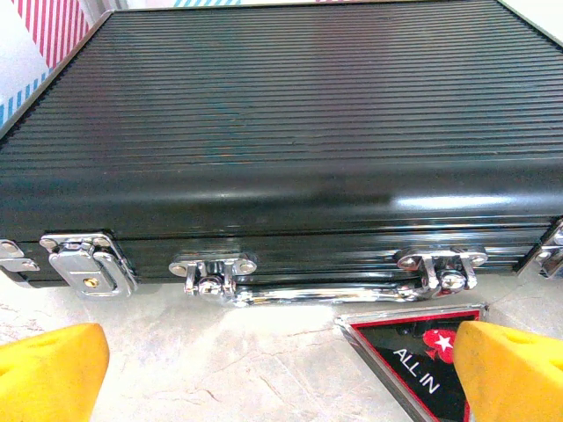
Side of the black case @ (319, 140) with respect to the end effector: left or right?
Right.

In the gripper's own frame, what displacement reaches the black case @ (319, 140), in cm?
1.7 cm right, 3.7 cm up, 7.0 cm forward.

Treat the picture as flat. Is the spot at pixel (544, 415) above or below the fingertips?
Below.

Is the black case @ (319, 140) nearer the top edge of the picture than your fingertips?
Yes.

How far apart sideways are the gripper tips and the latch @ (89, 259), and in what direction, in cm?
7.3 cm left.

